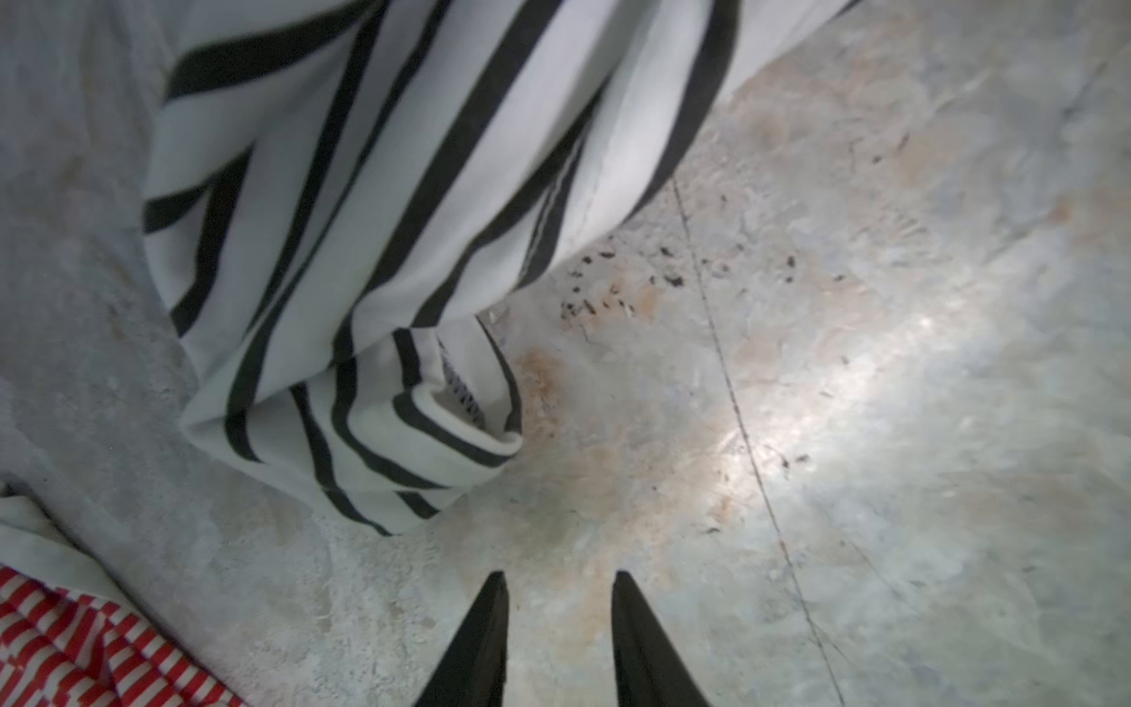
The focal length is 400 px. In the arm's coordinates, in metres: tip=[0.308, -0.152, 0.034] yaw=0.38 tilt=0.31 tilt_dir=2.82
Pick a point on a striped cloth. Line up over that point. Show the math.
Striped cloth: at (147, 673)
Going straight down, the gripper lands at: (577, 513)
Error right in the image ≈ -0.178 m
Error up in the image ≈ -0.087 m
Image right, in the arm's axes = (cos(yaw), sin(yaw)) = (cos(0.38), sin(0.38)) = (0.929, 0.371)
Image up, in the arm's axes = (-sin(yaw), cos(yaw)) = (-0.371, 0.929)
Move = error right × image right + error up × image up = -0.178 × (0.929, 0.371) + (-0.087) × (-0.371, 0.929) = (-0.133, -0.147) m
Goal = tip + move = (0.308, -0.152) + (-0.133, -0.147) = (0.175, -0.299) m
Distance to move = √((-0.133)² + (-0.147)²) = 0.198 m
Lined up before the move (within 0.02 m)? 0.198 ≥ 0.02, so no
